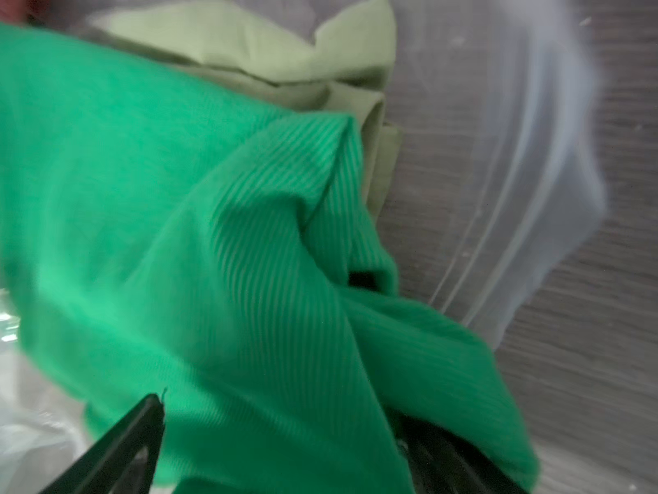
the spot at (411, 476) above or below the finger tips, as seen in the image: Below
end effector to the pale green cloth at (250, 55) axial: 5.1cm
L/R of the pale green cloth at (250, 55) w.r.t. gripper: Left
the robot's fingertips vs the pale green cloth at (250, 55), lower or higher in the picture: Lower
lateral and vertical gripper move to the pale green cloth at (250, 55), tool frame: Left by 1.6cm, up by 10.1cm
